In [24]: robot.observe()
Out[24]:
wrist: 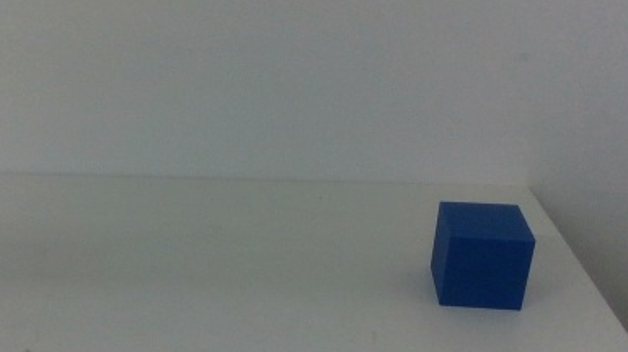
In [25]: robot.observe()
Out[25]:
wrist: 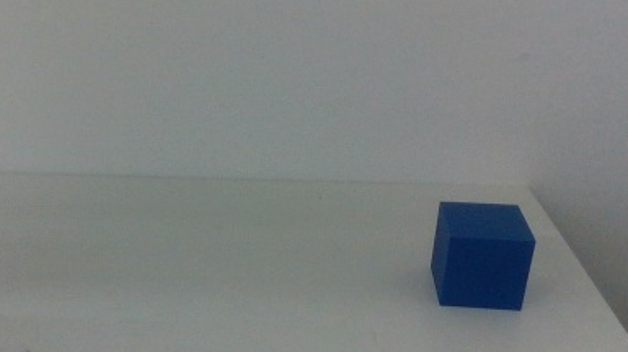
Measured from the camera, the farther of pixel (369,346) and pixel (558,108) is pixel (558,108).
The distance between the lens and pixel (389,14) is 60.9cm.
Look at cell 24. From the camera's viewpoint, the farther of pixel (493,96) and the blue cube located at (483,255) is pixel (493,96).
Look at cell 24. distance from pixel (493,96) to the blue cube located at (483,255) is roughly 21.1cm
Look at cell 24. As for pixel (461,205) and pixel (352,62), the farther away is pixel (352,62).
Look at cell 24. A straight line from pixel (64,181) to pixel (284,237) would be 21.2cm long.
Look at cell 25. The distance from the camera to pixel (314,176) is 66.1cm.
